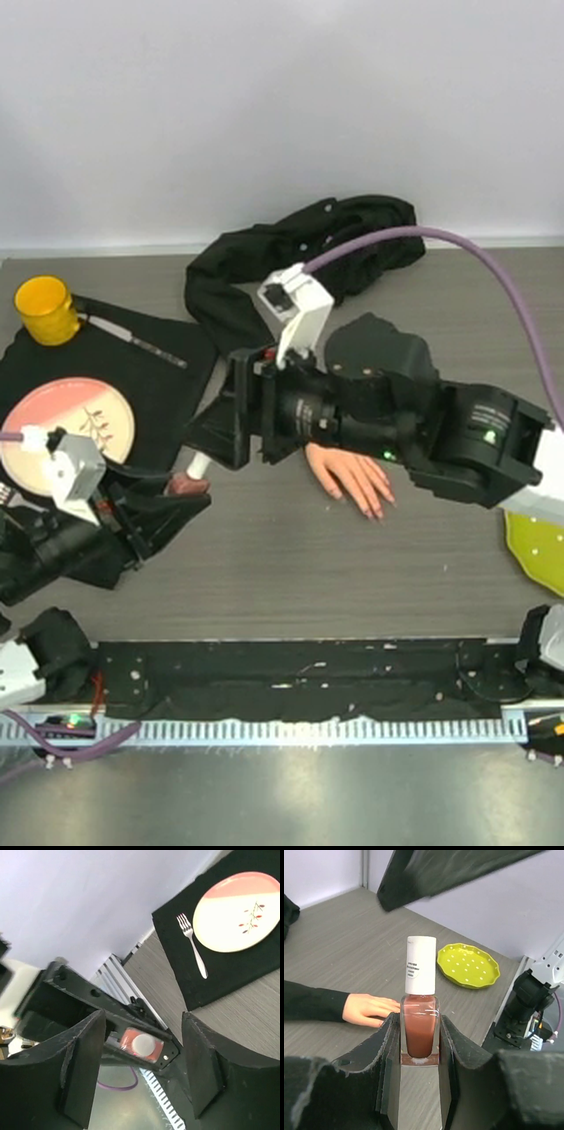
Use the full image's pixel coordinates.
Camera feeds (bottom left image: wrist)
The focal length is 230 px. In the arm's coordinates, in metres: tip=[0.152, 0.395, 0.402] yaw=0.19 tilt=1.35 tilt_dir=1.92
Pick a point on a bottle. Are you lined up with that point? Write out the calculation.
Bottle: at (143, 1045)
Spot straight below the gripper: (259, 1065)
Error right in the picture ≈ -0.029 m
Error up in the picture ≈ -0.010 m (measured parallel to the ground, though from here the point appears above the landing spot)
Picture right, in the arm's axes = (cos(yaw), sin(yaw)) = (cos(0.19), sin(0.19)) = (0.982, 0.189)
Picture up, in the arm's axes = (-sin(yaw), cos(yaw)) = (-0.189, 0.982)
Move = error right * picture right + error up * picture up = -0.029 * (0.982, 0.189) + (-0.010) * (-0.189, 0.982) = (-0.027, -0.015) m
Goal = tip + move = (0.152, 0.395) + (-0.027, -0.015) = (0.125, 0.380) m
Length of the move = sqrt((-0.027)^2 + (-0.015)^2) = 0.031 m
Lined up (within 0.02 m)? 0.031 >= 0.02, so no
